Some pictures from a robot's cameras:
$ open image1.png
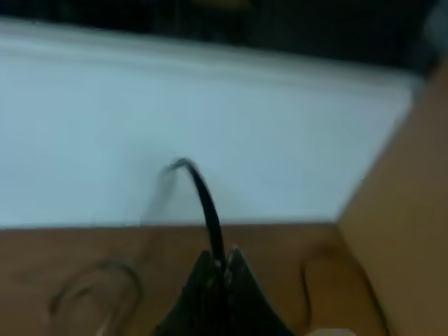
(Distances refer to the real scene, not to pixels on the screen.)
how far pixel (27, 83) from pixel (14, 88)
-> 1.9 cm
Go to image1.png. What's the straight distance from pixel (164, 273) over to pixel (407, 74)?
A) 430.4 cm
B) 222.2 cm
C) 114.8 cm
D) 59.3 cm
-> D
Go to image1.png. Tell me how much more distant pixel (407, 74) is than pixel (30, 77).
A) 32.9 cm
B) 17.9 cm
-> B
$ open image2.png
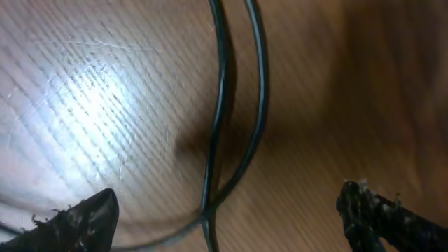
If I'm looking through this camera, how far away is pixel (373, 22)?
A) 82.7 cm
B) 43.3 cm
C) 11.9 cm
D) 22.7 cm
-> C
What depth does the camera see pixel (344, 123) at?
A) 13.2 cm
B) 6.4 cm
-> A
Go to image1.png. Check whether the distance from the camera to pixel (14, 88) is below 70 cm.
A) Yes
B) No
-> A
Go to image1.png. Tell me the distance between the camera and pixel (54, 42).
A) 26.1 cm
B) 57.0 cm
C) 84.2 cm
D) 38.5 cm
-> D
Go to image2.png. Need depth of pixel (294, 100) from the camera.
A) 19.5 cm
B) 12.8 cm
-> B
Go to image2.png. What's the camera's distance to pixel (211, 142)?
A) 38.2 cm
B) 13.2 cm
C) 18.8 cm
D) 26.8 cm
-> B
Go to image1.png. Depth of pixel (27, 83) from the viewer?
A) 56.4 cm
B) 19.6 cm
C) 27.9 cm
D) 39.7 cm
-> D
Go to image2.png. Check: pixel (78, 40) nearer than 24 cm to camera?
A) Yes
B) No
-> A
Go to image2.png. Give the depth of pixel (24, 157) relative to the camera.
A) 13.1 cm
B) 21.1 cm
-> A
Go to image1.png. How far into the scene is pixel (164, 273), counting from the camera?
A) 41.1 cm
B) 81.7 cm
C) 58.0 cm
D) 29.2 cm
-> C
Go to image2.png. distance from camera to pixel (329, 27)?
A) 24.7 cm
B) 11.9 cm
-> B
